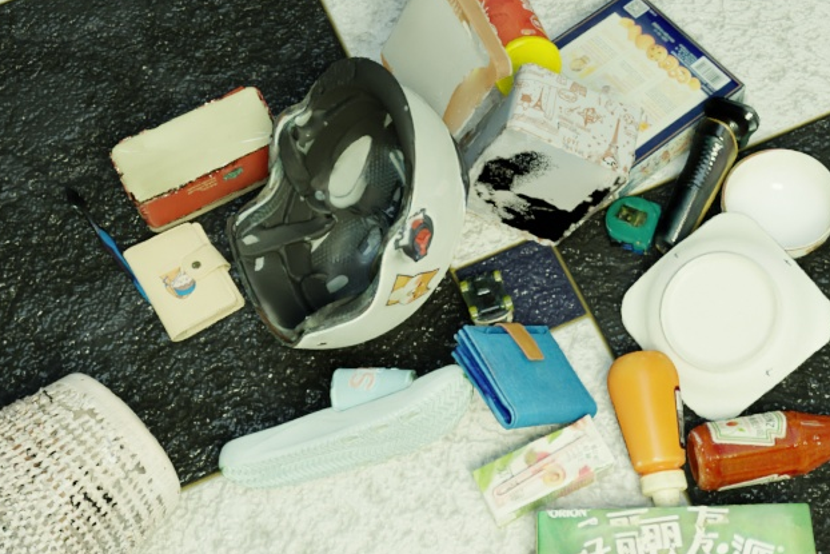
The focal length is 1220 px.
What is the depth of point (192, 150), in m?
1.232
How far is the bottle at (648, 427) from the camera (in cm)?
111.6
